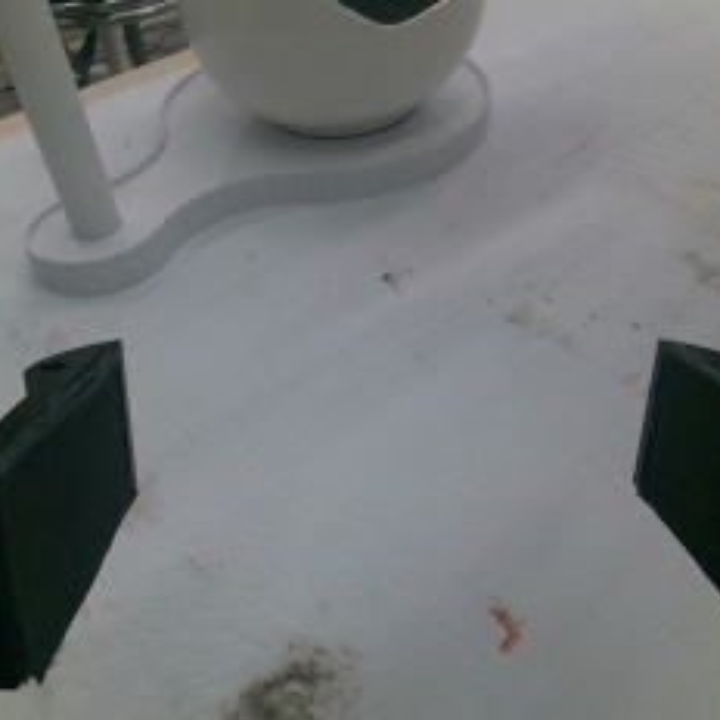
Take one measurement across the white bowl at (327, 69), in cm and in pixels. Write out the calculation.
Real span ≈ 10.5 cm
Edges: (206, 68), (451, 68)
Span in pixels = 451 − 206 = 245 px
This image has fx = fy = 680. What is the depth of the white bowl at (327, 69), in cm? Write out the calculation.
Depth = focal length × real span ÷ span in pixels = 680 × 10.5 ÷ 245 = 29.1 cm
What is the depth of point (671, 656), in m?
0.153
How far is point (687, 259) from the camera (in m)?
0.257
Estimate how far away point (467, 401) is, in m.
0.212
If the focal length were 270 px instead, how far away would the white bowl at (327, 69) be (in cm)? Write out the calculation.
Depth = focal length × real span ÷ span in pixels = 270 × 10.5 ÷ 245 = 11.6 cm
